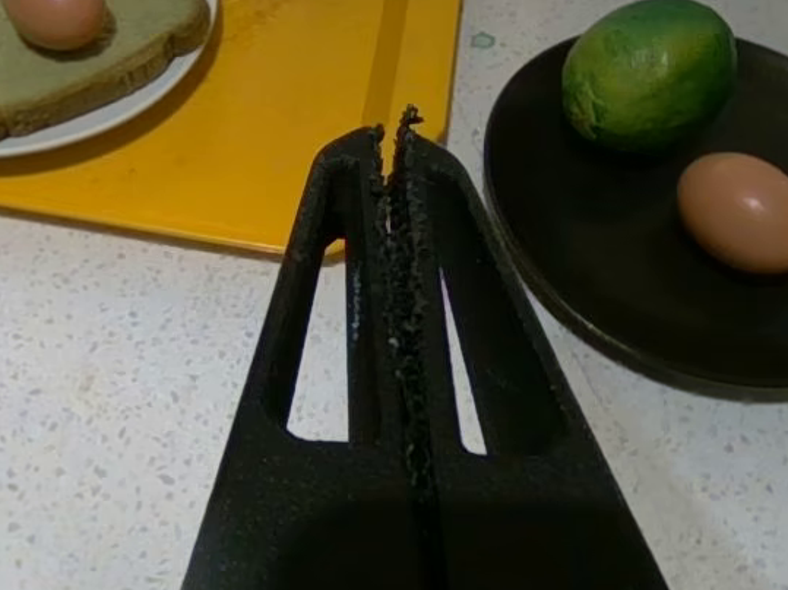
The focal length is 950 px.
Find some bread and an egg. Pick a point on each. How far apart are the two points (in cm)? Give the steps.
Bread: pixel (13, 86), depth ≈ 42.0 cm
Egg: pixel (747, 218), depth ≈ 37.8 cm
Offset across the image ≈ 31.2 cm
Depth offset = 42.0 - 37.8 = 4.2 cm
Distance = sqrt(offset across the image^2 + depth offset^2) = sqrt(31.2^2 + 4.2^2) = 31.5 cm
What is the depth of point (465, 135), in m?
0.450
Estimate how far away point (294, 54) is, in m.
0.476
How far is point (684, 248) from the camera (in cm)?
40.5
